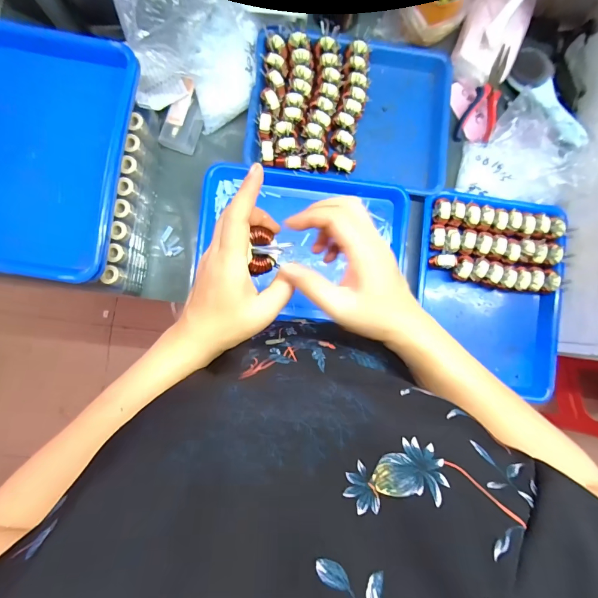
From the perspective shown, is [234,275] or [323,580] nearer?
[323,580]

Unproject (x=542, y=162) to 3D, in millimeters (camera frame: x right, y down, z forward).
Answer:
(358, -201, 496)

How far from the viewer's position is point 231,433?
0.180m

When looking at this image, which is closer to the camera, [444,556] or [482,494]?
[444,556]

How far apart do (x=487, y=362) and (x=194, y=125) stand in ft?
2.044

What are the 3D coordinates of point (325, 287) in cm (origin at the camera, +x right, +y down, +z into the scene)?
(2.2, -0.9, 27.2)

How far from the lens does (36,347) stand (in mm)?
1229

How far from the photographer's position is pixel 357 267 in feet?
0.868

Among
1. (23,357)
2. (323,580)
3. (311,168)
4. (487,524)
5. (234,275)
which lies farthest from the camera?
(23,357)

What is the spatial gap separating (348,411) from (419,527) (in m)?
0.065

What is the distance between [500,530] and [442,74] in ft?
2.184

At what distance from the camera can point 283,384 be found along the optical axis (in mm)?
221

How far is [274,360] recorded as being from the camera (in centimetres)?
25.1

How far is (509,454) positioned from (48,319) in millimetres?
1450

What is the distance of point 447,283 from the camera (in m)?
0.580

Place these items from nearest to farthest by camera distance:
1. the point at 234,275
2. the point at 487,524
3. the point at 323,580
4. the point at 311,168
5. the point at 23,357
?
the point at 323,580 → the point at 487,524 → the point at 234,275 → the point at 311,168 → the point at 23,357

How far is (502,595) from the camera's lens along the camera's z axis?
0.428ft

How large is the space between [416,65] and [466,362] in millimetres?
543

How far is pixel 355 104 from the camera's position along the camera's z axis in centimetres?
54.0

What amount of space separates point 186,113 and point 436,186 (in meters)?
0.421

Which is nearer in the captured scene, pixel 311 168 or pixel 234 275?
pixel 234 275

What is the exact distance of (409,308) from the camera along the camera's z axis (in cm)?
28.9

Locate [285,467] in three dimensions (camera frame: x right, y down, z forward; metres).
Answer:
(-0.007, 0.086, 0.172)
